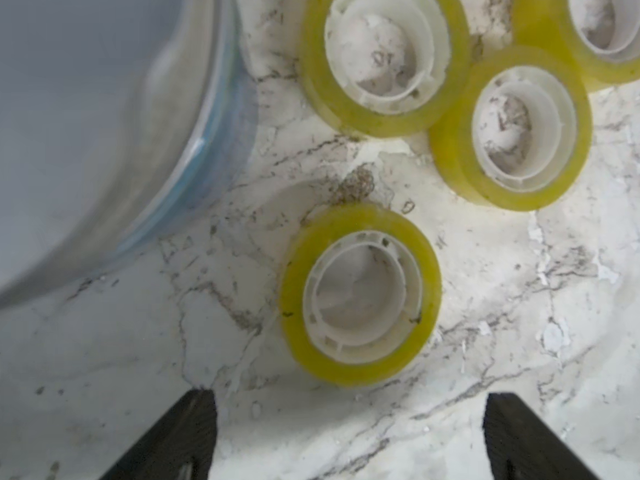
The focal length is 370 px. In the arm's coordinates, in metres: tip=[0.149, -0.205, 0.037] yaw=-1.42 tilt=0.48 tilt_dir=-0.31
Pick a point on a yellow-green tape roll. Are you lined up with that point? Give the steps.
Yellow-green tape roll: pixel (360, 293)
Going straight down, the gripper lands at: (340, 385)
Error right in the picture ≈ 0.011 m
Error up in the picture ≈ 0.020 m
Picture right, in the arm's axes = (cos(yaw), sin(yaw)) = (cos(-1.42), sin(-1.42)) = (0.150, -0.989)
Picture up, in the arm's axes = (-sin(yaw), cos(yaw)) = (0.989, 0.150)
Move = error right × picture right + error up × picture up = 0.011 × (0.150, -0.989) + 0.020 × (0.989, 0.150) = (0.021, -0.008) m
Target = tip + move = (0.149, -0.205) + (0.021, -0.008) = (0.170, -0.213) m
Distance to move = √(0.021² + (-0.008)²) = 0.022 m
Lined up (within 0.02 m)? 0.022 ≥ 0.02, so no
